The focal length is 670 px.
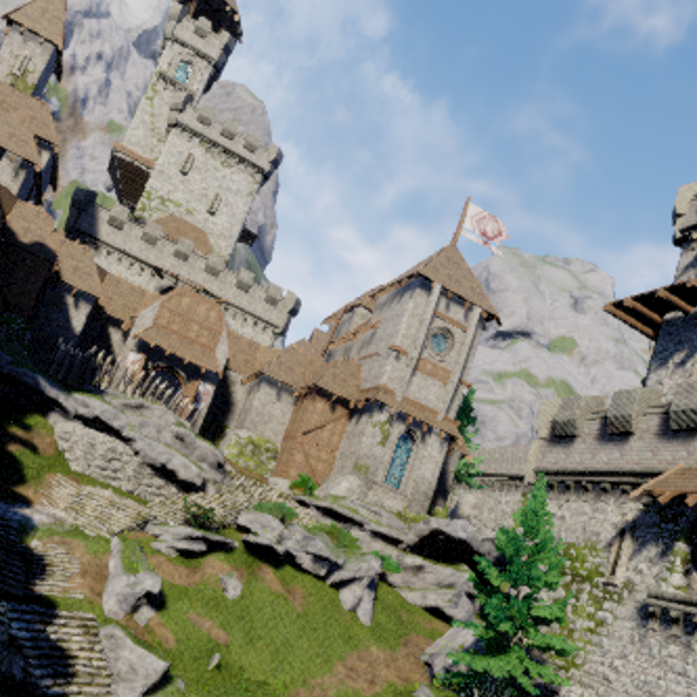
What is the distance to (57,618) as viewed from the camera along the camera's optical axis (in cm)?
2139

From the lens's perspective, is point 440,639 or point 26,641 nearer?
point 26,641

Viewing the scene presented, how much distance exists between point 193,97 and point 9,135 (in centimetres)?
2938

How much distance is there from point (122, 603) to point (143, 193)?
4979 centimetres

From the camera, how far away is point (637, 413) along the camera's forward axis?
26.9 metres

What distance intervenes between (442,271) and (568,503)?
22094 mm

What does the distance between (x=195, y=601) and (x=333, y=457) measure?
1920cm

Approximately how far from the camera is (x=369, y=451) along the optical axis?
41854 mm

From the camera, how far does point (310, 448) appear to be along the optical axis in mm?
43570

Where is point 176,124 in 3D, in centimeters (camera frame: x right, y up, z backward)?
(-1693, 2129, -6740)

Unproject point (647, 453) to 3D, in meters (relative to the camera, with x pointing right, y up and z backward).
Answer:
(11.30, -4.12, -25.88)

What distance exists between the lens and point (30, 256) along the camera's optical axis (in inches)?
1503

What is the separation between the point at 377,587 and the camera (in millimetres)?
34572

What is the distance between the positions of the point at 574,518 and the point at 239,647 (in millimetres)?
14843

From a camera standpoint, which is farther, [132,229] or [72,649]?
[132,229]

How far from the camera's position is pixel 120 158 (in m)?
67.4

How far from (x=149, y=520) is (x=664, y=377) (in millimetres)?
26321

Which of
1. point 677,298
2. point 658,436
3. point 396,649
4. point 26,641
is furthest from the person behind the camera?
point 677,298

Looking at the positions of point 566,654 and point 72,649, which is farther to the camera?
point 566,654

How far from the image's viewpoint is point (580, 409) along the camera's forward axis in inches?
1167

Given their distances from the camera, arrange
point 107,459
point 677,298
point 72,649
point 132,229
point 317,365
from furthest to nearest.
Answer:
point 132,229 > point 317,365 > point 677,298 > point 107,459 > point 72,649

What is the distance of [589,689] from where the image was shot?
2335cm

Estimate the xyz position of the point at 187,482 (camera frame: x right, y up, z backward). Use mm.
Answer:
(-8677, -7236, -34638)
